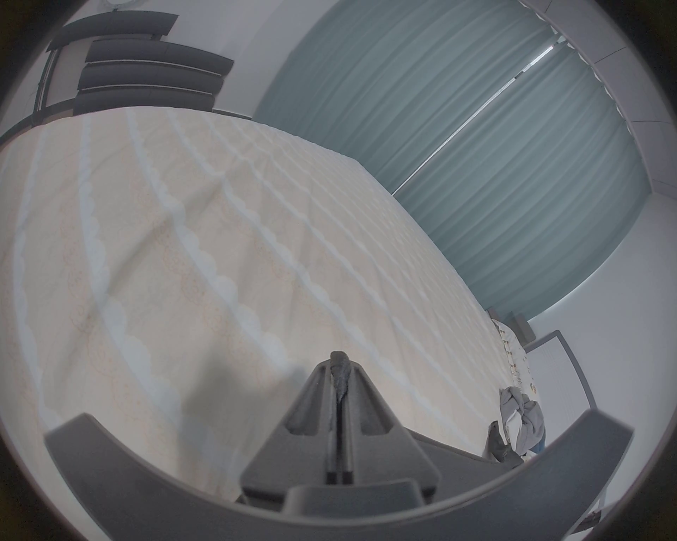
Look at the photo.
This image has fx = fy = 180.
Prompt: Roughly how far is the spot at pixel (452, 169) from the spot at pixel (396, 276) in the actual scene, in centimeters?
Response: 123.9 cm.

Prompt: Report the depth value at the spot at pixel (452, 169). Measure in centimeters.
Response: 106.2 cm.

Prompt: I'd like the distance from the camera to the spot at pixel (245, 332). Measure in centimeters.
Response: 12.1 cm.

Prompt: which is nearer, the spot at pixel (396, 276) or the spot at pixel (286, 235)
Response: The spot at pixel (286, 235).

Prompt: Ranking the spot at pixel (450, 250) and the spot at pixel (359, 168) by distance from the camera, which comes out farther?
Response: The spot at pixel (450, 250).

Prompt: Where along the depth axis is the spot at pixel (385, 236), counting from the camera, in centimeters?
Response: 44.1 cm.

